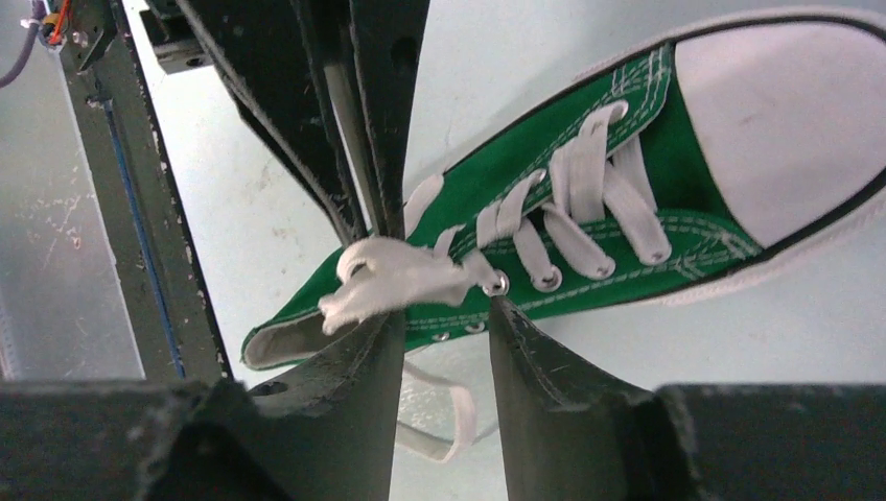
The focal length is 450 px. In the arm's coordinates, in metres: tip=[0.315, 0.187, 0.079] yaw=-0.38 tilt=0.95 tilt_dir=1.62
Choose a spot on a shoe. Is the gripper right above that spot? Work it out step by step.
Shoe: pixel (691, 169)
Going straight down, the gripper lands at: (462, 299)
Error right in the picture: about 0.070 m
Error up in the picture: about 0.042 m
Picture right, in the arm's axes = (cos(yaw), sin(yaw)) = (cos(-0.38), sin(-0.38)) = (0.929, -0.371)
Picture up, in the arm's axes = (-sin(yaw), cos(yaw)) = (0.371, 0.929)
Move = error right * picture right + error up * picture up = 0.070 * (0.929, -0.371) + 0.042 * (0.371, 0.929) = (0.081, 0.013) m
New position = tip + move = (0.315, 0.187) + (0.081, 0.013) = (0.396, 0.200) m
Length of the move = sqrt(0.081^2 + 0.013^2) = 0.082 m
Lined up (within 0.02 m)? 0.082 >= 0.02, so no
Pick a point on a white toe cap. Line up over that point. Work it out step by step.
White toe cap: pixel (783, 82)
Going straight down, the gripper lands at: (462, 299)
Error right in the picture: about 0.093 m
Error up in the picture: about 0.065 m
Picture right, in the arm's axes = (cos(yaw), sin(yaw)) = (cos(-0.38), sin(-0.38)) = (0.929, -0.371)
Picture up, in the arm's axes = (-sin(yaw), cos(yaw)) = (0.371, 0.929)
Move = error right * picture right + error up * picture up = 0.093 * (0.929, -0.371) + 0.065 * (0.371, 0.929) = (0.111, 0.026) m
New position = tip + move = (0.315, 0.187) + (0.111, 0.026) = (0.426, 0.213) m
Length of the move = sqrt(0.111^2 + 0.026^2) = 0.114 m
Already lined up (within 0.02 m)? 0.114 >= 0.02, so no
